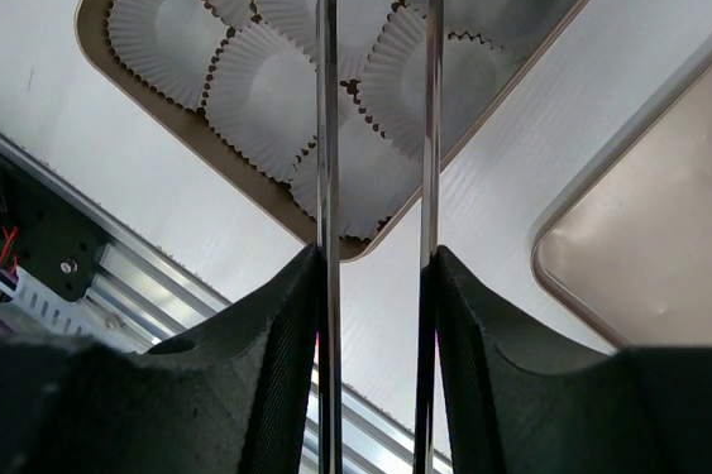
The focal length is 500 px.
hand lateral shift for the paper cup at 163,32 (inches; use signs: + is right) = -4.9
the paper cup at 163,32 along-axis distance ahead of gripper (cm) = 16.5
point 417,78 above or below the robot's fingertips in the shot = above
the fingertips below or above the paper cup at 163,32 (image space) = below
